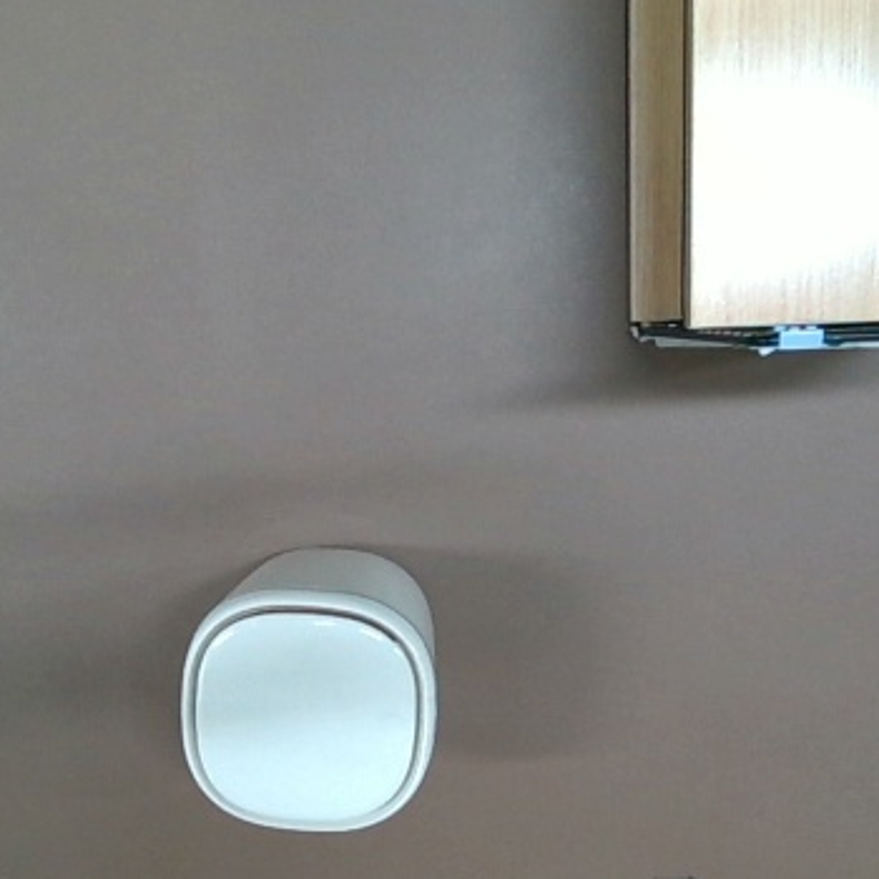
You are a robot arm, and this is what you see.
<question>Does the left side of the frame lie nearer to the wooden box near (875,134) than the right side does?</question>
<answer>No.</answer>
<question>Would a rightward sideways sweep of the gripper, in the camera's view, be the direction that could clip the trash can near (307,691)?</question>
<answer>No.</answer>
